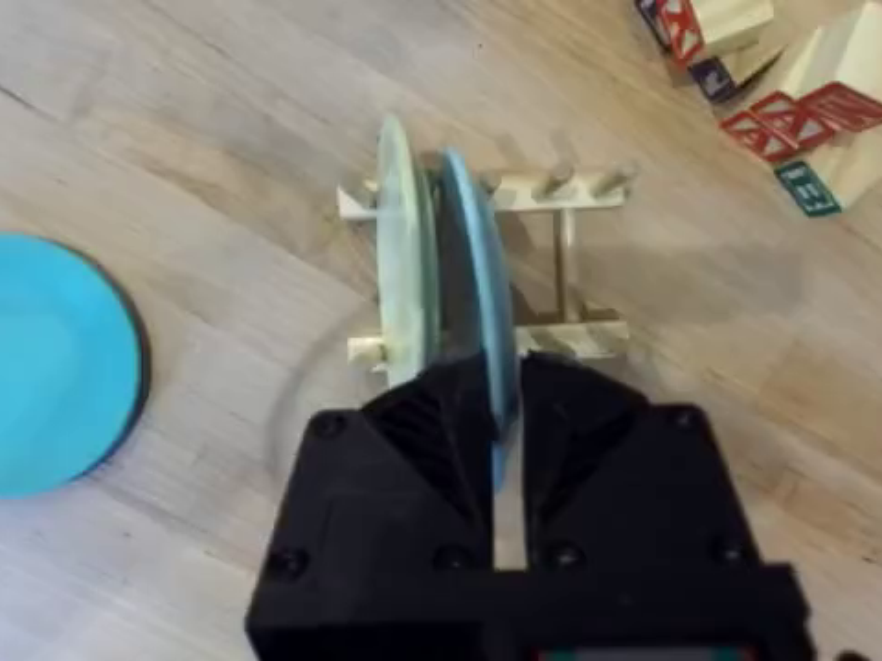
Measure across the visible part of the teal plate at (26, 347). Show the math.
Real size ≈ 11.3 cm
Edge pixels: (27, 235), (27, 494)
Size in the image = 494 − 235 = 259 px
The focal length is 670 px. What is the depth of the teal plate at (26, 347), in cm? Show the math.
Depth = focal length × real size / size in the image = 670 × 11.3 / 259 = 29.2 cm
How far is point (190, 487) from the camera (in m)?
0.305
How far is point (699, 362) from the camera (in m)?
0.323
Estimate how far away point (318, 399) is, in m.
0.308
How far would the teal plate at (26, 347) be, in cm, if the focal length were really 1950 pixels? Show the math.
Depth = focal length × real size / size in the image = 1950 × 11.3 / 259 = 85.1 cm
